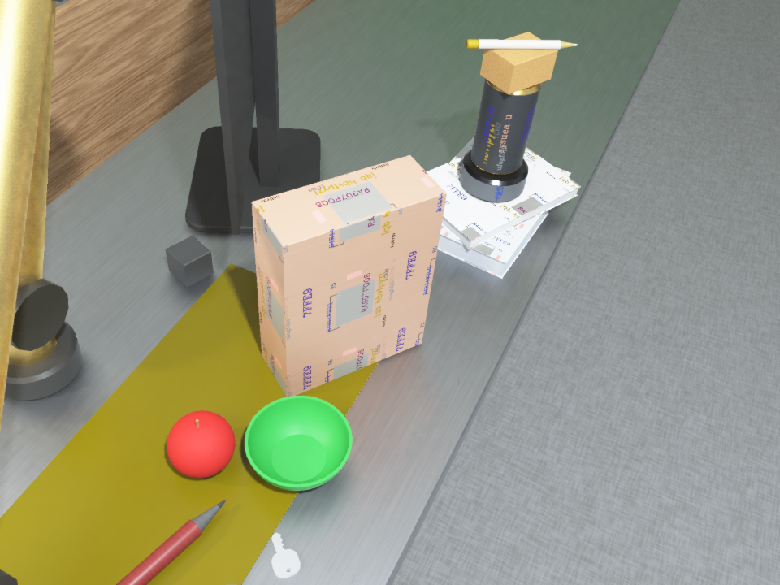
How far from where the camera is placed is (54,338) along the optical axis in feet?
2.540

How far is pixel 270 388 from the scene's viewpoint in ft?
2.639

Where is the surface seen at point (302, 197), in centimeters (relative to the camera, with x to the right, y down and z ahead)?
(-7.8, -8.5, 68.6)

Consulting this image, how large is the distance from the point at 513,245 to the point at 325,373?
30.3cm

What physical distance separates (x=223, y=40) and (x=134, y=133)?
801mm

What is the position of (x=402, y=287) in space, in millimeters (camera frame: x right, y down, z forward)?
(13, -5, 770)

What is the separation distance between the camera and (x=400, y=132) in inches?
45.17

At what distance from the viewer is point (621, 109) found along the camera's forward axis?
1.242m

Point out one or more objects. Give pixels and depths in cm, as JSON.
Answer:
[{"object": "key", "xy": [283, 559], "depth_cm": 67.6}]

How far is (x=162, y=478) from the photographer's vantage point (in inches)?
28.47

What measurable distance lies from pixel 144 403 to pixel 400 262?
29.9cm

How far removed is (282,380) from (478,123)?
1.304ft

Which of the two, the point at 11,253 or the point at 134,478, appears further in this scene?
the point at 134,478

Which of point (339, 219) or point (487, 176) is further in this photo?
point (487, 176)

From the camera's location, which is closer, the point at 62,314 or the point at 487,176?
the point at 62,314

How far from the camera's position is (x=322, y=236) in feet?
2.158

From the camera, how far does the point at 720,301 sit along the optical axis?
6.525 ft

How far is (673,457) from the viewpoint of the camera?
5.398 ft
